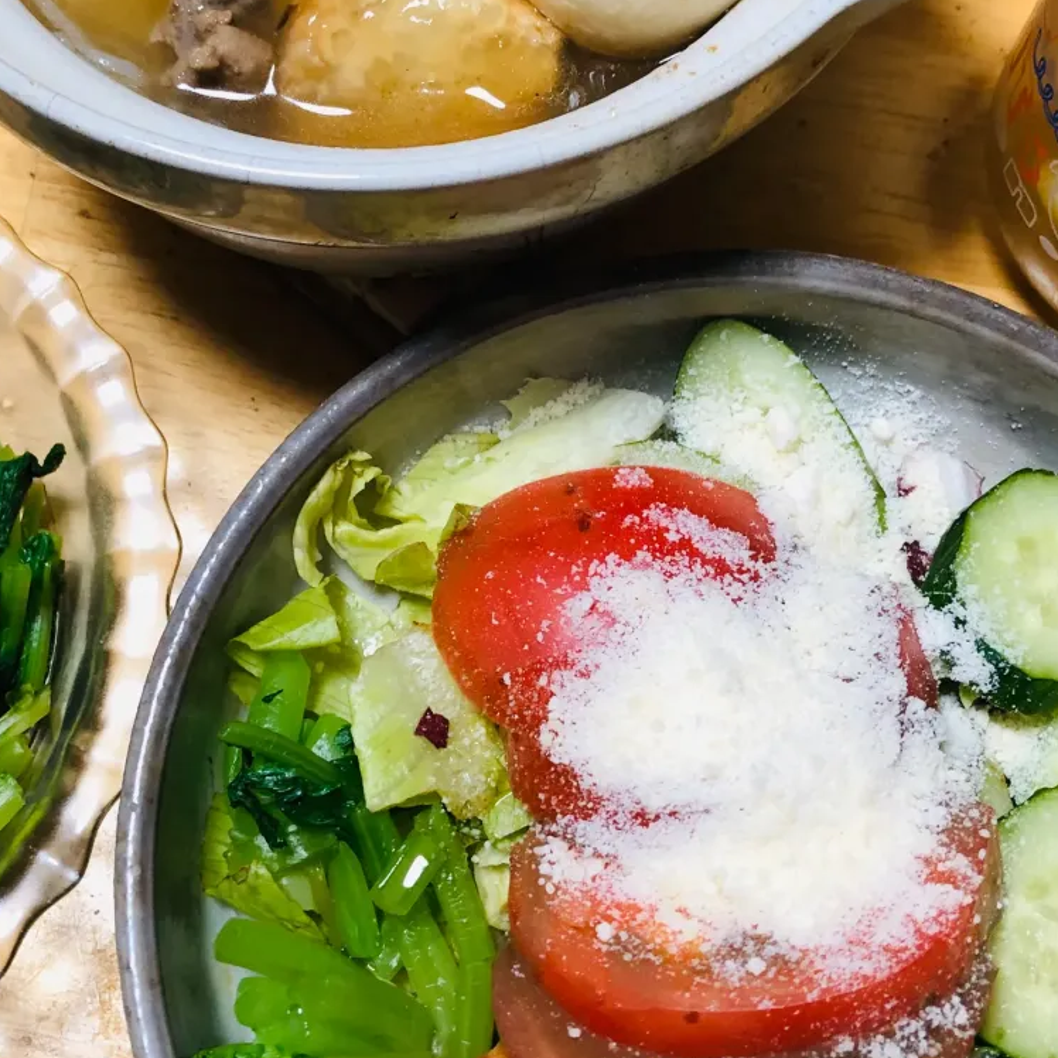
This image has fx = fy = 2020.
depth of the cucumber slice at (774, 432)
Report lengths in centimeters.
Approx. 32.3cm
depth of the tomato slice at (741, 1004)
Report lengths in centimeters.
Approx. 27.7cm
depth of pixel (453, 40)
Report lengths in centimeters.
Approx. 30.3cm
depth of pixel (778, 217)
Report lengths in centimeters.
Approx. 34.4cm
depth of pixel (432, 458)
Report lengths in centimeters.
Approx. 33.6cm
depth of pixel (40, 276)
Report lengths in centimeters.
Approx. 34.6cm
